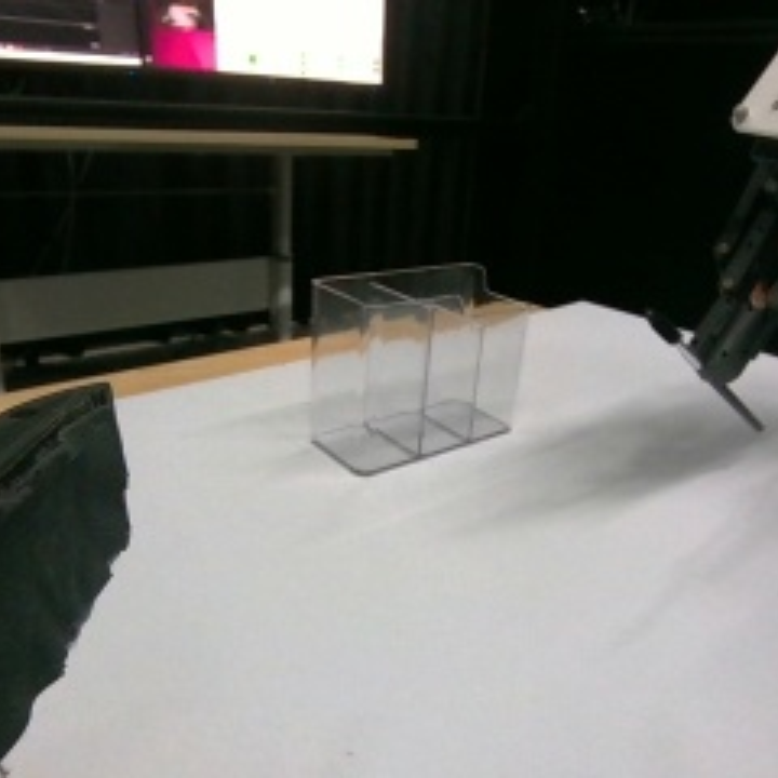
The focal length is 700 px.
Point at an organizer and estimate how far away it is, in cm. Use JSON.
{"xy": [419, 338], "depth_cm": 39.0}
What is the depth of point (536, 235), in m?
1.569
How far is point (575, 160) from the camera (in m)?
1.454
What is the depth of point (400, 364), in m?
0.389
